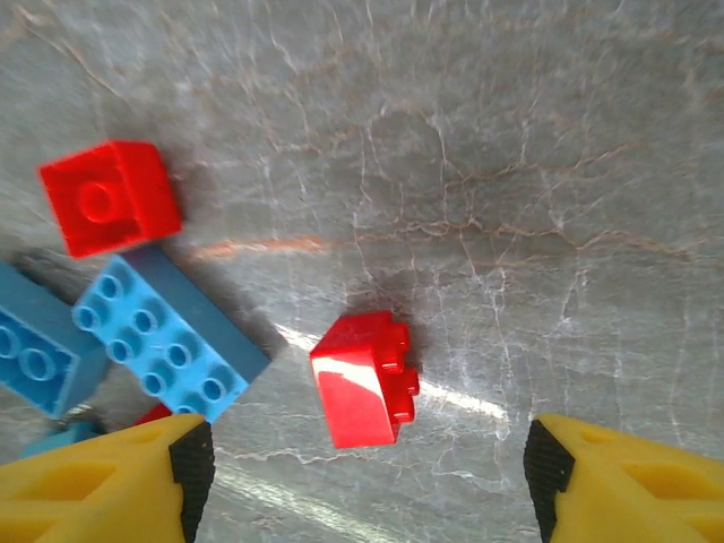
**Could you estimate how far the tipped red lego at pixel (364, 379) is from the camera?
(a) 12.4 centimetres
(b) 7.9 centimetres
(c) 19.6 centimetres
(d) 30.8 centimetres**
(a)

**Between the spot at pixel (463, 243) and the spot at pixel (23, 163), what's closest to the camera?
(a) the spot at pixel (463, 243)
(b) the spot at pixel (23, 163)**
(a)

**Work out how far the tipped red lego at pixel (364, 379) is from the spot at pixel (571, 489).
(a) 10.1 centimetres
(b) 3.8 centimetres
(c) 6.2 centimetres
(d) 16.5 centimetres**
(c)

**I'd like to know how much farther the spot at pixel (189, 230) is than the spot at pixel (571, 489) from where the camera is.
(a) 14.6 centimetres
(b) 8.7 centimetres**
(b)

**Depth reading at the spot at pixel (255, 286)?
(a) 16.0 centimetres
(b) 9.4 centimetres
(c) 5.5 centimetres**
(a)

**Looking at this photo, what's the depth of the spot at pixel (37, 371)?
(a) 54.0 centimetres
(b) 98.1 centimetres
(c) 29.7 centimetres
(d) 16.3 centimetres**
(d)

